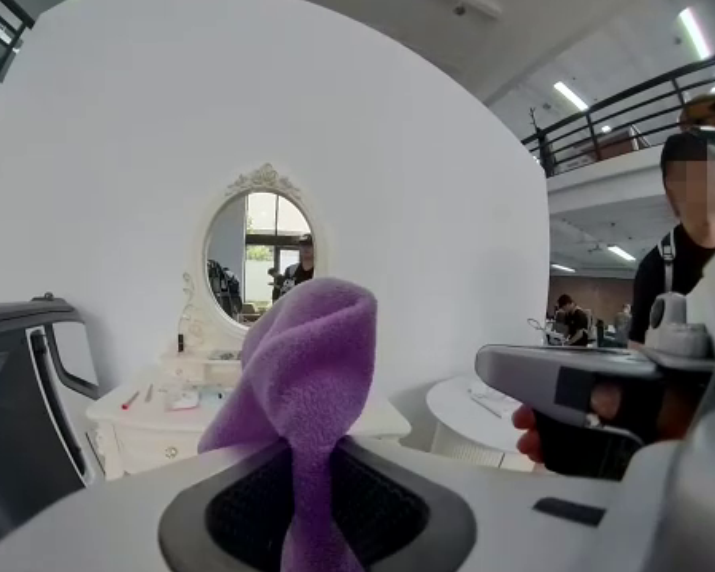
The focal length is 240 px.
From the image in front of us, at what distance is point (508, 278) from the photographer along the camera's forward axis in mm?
1308

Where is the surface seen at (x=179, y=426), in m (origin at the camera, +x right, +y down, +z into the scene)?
(-0.445, 0.352, 0.437)

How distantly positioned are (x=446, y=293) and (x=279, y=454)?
1.175 m

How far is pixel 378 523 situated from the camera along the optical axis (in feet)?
0.186

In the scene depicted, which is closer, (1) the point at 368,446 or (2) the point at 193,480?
(2) the point at 193,480

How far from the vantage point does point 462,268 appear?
118.4cm

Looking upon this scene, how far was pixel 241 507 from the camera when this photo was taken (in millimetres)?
48

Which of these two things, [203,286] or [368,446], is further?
[203,286]

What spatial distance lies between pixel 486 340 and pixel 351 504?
4.630ft

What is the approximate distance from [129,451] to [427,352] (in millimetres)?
1238

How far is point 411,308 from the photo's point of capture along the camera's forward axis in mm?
1090

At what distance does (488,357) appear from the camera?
6.07 inches

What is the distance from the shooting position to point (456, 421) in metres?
0.716

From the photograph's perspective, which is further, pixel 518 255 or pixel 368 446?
pixel 518 255

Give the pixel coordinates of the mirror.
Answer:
[258, 249]

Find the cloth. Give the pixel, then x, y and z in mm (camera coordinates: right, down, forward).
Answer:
[308, 411], at (-18, 49, 84)

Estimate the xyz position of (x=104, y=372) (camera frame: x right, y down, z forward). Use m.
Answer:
(-1.116, 0.355, 0.662)

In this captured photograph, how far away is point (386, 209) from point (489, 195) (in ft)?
2.140

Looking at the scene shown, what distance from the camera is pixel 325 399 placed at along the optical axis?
8.8 cm
